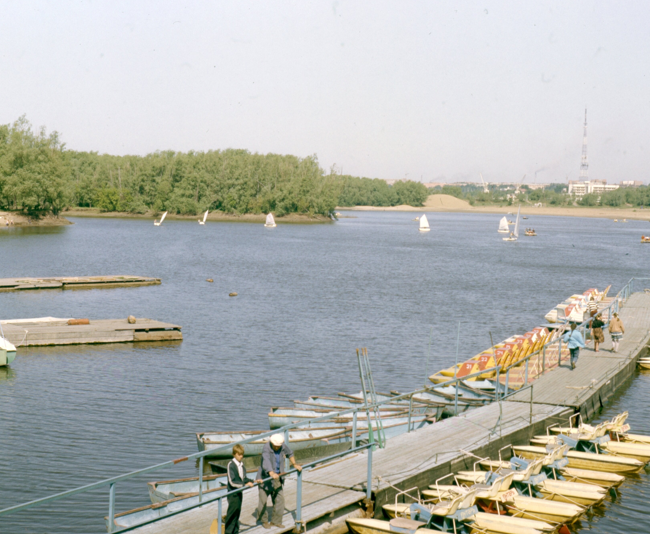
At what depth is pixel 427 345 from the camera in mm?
42253

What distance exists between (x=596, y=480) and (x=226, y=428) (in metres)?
11.9

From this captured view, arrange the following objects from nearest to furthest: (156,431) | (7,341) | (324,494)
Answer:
(324,494)
(156,431)
(7,341)

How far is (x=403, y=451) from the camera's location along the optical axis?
20.4 metres

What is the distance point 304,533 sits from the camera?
15543 millimetres

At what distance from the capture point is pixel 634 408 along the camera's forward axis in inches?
1163

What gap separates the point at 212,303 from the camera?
2235 inches

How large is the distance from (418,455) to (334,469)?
235 centimetres

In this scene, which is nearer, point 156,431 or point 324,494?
point 324,494

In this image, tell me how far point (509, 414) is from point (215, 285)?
4675cm

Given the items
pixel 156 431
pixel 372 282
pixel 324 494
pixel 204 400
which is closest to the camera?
pixel 324 494

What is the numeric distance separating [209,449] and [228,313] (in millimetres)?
33272

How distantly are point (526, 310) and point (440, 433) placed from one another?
36.0 m

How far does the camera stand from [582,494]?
1878 cm

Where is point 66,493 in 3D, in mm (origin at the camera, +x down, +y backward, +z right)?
(3487, -12212, -3969)

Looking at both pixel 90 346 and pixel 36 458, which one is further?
pixel 90 346

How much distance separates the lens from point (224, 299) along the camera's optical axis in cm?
5904

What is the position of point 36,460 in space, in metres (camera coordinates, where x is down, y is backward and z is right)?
(5.42, -22.22, -8.04)

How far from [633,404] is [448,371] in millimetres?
7323

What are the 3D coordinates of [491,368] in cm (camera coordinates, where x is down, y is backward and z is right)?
(365, -2790, 596)

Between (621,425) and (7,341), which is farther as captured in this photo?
(7,341)

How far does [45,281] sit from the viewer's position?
63.4 metres

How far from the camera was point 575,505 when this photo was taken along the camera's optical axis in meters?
17.8
